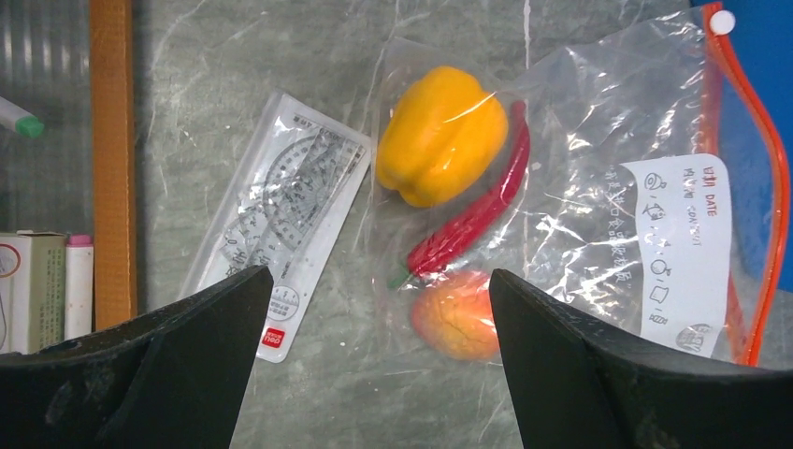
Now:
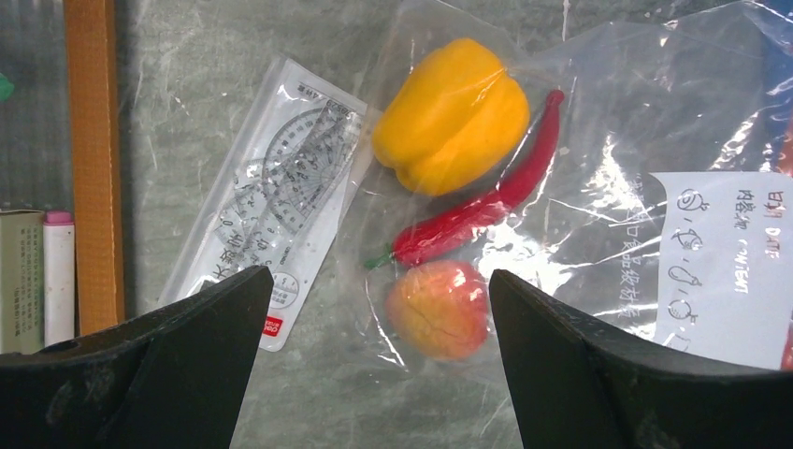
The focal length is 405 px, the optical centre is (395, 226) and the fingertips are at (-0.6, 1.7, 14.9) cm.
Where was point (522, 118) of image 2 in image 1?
[497, 130]
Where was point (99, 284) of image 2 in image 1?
[115, 301]
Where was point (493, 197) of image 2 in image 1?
[485, 203]
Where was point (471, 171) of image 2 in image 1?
[464, 181]
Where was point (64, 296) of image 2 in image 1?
[82, 313]
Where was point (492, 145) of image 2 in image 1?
[478, 156]
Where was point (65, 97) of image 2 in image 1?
[88, 134]
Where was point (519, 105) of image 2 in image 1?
[493, 120]
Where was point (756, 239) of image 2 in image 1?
[700, 204]
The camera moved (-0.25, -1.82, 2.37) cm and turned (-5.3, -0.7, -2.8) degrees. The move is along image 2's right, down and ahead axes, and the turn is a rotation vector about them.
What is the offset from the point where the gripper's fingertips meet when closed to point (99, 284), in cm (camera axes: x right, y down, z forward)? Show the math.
In image 1: (115, 301)
Lens distortion: small
Corrected for the turn = (115, 301) rotated by (5.3, 0.7, 2.8) degrees = (123, 249)
Parallax in y = 249 - 284 = -35 px
Pixels from centre = 249 - 226 = 23 px
Depth = (focal length * move down - pixels from centre * move ahead) / parallax = (405 * (-1.82) - 23 * 2.37) / (-35) = (-737.1 - 54.51) / (-35) = -791.61 / (-35) = 22.6 cm
Right of the camera ≈ -16.7 cm
Down from the camera ≈ 3.3 cm
From the fingertips = (right, down, depth) - fingertips = (-16.7, 3.3, 22.6) - (-0.6, 1.7, 14.9) = (-16.1, 1.6, 7.7) cm
Between the fingers? no
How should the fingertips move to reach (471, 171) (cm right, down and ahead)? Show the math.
In image 1: (464, 181)
Lens distortion: small
Corrected for the turn = (464, 181) rotated by (5.3, 0.7, 2.8) degrees = (473, 146)
Parallax in y = 146 - 171 = -25 px
Pixels from centre = 146 - 226 = -80 px
Depth = (focal length * move down - pixels from centre * move ahead) / parallax = (405 * (-1.82) - (-80) * 2.37) / (-25) = (-737.1 - (-189.6)) / (-25) = -547.5 / (-25) = 21.9 cm
Right of the camera = (x - centre x) * depth / focal length = (471 - 395) * 21.9 / 405 = 4.1 cm
Down from the camera = (y - centre y) * depth / focal length = (171 - 226) * 21.9 / 405 = -3.0 cm
From the fingertips = (right, down, depth) - fingertips = (4.1, -3.0, 21.9) - (-0.6, 1.7, 14.9) = (4.7, -4.7, 7.0) cm
Between the fingers? no
